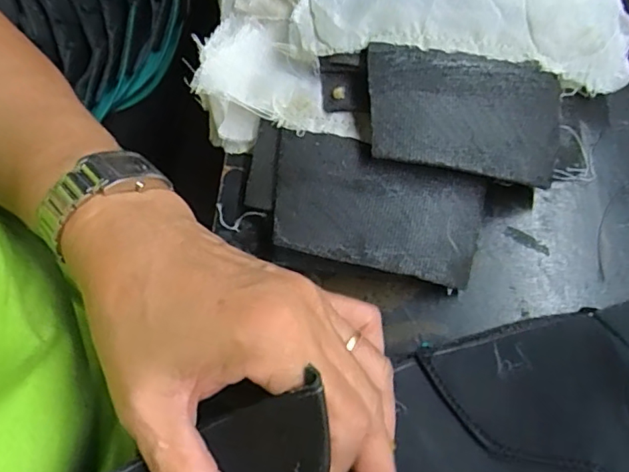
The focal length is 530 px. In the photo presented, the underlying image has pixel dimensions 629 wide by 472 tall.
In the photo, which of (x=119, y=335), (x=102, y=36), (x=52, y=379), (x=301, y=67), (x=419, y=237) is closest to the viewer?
(x=119, y=335)

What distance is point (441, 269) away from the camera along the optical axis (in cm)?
26.3

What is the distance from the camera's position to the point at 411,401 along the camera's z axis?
0.224 m

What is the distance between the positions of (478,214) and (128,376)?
186 mm

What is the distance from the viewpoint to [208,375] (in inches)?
7.06

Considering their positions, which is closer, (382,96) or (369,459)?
(369,459)

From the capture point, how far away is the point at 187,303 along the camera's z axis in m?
0.180

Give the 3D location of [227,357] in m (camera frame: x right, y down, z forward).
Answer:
(-0.029, 0.040, 0.175)

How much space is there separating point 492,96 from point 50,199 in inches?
8.31

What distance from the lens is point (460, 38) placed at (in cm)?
27.3

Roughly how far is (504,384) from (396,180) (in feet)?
0.369

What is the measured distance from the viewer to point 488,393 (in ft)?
0.704

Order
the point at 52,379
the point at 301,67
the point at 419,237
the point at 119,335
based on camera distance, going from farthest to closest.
1. the point at 301,67
2. the point at 419,237
3. the point at 52,379
4. the point at 119,335

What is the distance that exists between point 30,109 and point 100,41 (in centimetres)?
30.2

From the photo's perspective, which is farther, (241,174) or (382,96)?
(241,174)

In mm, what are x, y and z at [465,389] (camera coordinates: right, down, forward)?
(63, 64, 219)

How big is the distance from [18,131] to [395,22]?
0.189 meters

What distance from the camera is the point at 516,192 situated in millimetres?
289

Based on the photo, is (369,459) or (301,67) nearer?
(369,459)

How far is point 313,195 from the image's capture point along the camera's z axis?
0.273 m

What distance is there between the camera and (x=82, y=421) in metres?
0.253

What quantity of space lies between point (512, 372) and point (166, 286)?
5.54 inches

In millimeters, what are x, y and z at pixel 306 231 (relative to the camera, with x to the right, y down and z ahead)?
(-4, -2, 269)
